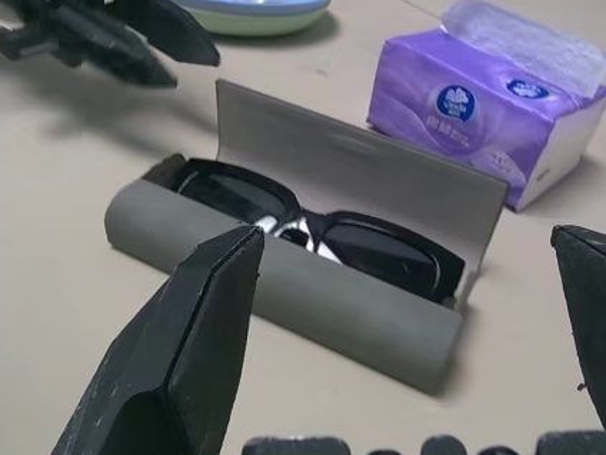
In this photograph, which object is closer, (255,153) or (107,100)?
(255,153)

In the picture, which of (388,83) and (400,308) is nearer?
(400,308)

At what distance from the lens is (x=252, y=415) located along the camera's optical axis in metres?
0.198

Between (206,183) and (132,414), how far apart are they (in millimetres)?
195

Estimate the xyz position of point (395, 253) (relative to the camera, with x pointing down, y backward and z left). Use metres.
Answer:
(0.011, -0.238, -0.039)

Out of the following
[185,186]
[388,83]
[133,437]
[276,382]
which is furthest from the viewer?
[388,83]

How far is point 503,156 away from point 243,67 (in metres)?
0.217

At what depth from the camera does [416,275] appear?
232mm

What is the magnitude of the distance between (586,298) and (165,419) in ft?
0.258

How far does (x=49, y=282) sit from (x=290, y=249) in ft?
0.317

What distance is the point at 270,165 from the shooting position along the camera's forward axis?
0.982 feet

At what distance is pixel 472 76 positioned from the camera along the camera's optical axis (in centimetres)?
31.4

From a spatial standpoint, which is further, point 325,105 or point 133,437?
point 325,105

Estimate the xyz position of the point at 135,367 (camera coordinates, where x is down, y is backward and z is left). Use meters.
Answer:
(0.020, -0.083, 0.024)

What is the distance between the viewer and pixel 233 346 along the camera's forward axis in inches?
4.24

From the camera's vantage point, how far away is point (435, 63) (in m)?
0.325

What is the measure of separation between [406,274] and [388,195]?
0.058 meters

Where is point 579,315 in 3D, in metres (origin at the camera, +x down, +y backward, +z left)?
(0.017, -0.108, -0.054)

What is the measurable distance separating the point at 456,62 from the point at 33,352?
10.31 inches

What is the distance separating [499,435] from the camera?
0.664 ft

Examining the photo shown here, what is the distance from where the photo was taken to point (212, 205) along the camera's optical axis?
0.257 meters

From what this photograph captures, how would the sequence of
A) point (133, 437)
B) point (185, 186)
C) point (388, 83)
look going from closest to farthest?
point (133, 437) < point (185, 186) < point (388, 83)

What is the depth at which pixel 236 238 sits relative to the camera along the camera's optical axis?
117 mm
